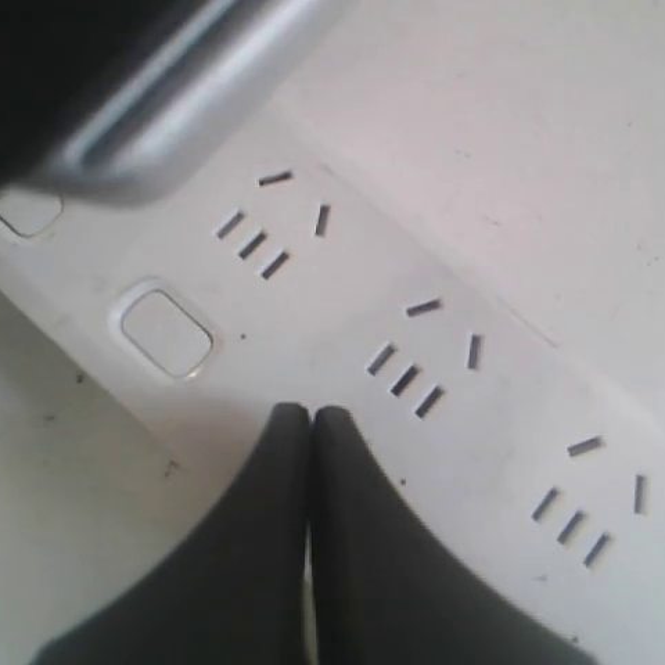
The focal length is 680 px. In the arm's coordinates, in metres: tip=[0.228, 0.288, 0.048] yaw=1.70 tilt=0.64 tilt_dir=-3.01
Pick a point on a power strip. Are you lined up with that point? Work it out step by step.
Power strip: at (334, 319)
Spot straight below the gripper: (312, 490)
Offset right in the image ≈ 0.003 m
Offset up in the image ≈ 0.034 m
Image right, in the arm's axes = (cos(yaw), sin(yaw)) = (cos(1.70), sin(1.70)) = (-0.129, 0.992)
Image up, in the arm's axes = (-sin(yaw), cos(yaw)) = (-0.992, -0.129)
Move = offset right × image right + offset up × image up = 0.003 × (-0.129, 0.992) + 0.034 × (-0.992, -0.129) = (-0.034, -0.001) m
Goal = tip + move = (0.228, 0.288) + (-0.034, -0.001) = (0.194, 0.287) m
Distance to move = √((-0.034)² + (-0.001)²) = 0.034 m
Lined up (within 0.02 m)? 0.034 ≥ 0.02, so no
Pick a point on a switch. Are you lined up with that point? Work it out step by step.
Switch: at (164, 331)
Spot straight below the gripper: (312, 490)
Offset right in the image ≈ -0.031 m
Offset up in the image ≈ 0.029 m
Image right, in the arm's axes = (cos(yaw), sin(yaw)) = (cos(1.70), sin(1.70)) = (-0.129, 0.992)
Image up, in the arm's axes = (-sin(yaw), cos(yaw)) = (-0.992, -0.129)
Move = offset right × image right + offset up × image up = -0.031 × (-0.129, 0.992) + 0.029 × (-0.992, -0.129) = (-0.025, -0.034) m
Goal = tip + move = (0.228, 0.288) + (-0.025, -0.034) = (0.203, 0.254) m
Distance to move = √((-0.025)² + (-0.034)²) = 0.042 m
Lined up (within 0.02 m)? 0.042 ≥ 0.02, so no
